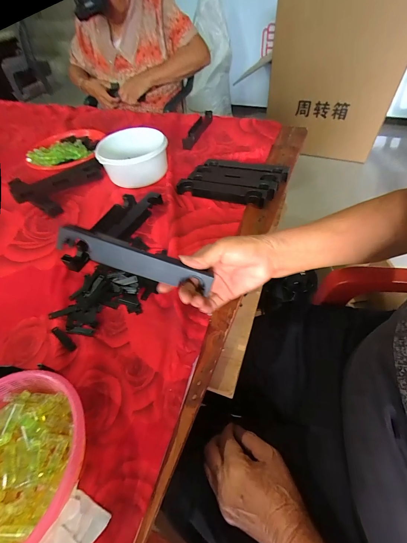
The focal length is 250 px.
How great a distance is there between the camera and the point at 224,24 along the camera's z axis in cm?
147.9

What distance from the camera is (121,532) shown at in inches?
9.34

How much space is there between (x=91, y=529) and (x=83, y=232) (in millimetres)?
300

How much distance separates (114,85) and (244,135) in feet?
1.990

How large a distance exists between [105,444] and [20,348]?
0.644ft

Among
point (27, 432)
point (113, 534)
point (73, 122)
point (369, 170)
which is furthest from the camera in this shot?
point (369, 170)

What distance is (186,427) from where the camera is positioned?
29.1 centimetres

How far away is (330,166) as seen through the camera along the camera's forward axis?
4.227ft

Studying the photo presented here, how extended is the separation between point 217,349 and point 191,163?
1.585 feet

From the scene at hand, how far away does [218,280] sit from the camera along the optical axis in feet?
1.141

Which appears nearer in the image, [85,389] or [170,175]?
[85,389]

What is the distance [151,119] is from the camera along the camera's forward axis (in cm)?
81.8

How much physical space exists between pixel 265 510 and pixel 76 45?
142.2cm

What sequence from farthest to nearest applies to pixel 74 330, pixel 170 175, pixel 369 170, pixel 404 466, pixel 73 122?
pixel 369 170
pixel 73 122
pixel 170 175
pixel 74 330
pixel 404 466

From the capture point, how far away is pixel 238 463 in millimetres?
288

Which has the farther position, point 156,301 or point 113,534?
point 156,301

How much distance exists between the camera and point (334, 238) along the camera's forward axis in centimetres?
32.5

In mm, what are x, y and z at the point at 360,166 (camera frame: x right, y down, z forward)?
(828, -555, 1320)

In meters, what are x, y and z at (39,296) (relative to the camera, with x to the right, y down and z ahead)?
(-0.278, 0.042, 0.423)

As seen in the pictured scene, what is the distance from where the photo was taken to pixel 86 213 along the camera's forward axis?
0.552 m

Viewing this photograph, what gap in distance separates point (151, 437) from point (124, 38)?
3.803 feet

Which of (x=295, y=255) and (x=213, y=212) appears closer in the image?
(x=295, y=255)

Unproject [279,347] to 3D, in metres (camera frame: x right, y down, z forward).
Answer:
(0.119, 0.119, 0.391)
